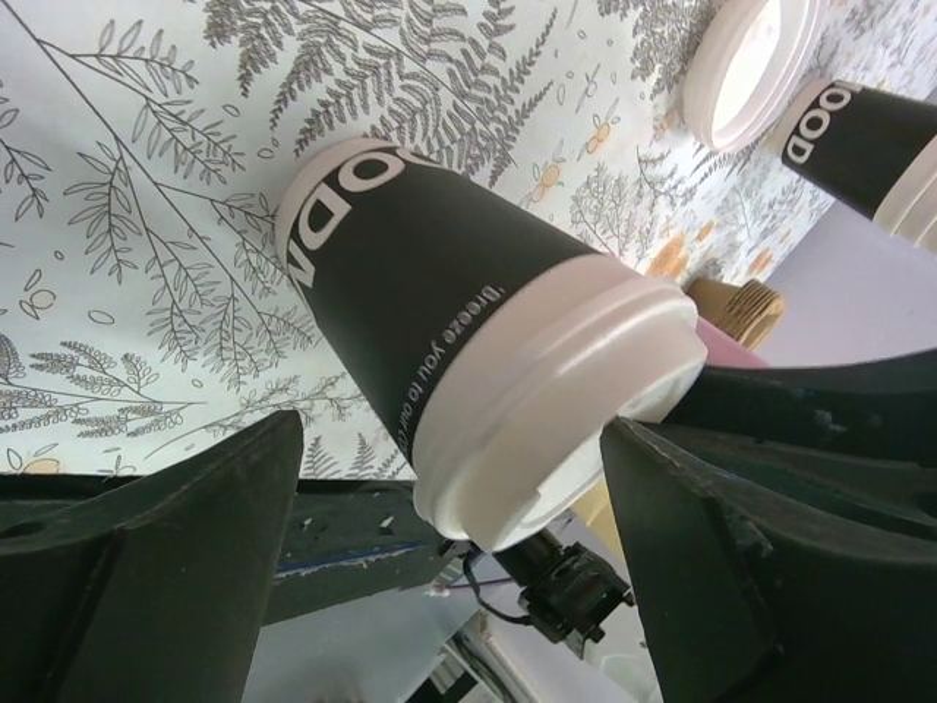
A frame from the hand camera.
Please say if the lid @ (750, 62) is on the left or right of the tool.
right

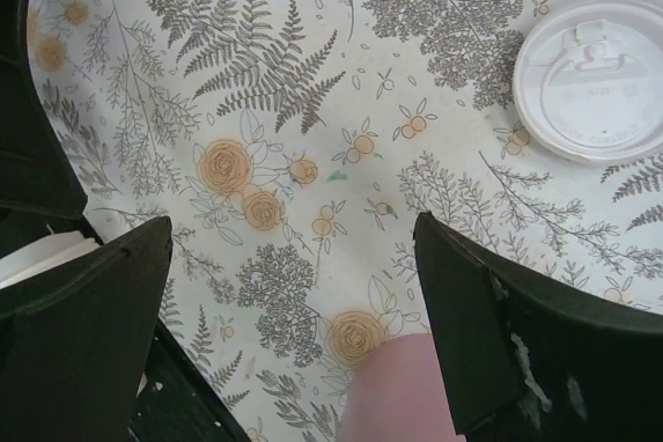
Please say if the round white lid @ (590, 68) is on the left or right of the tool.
right

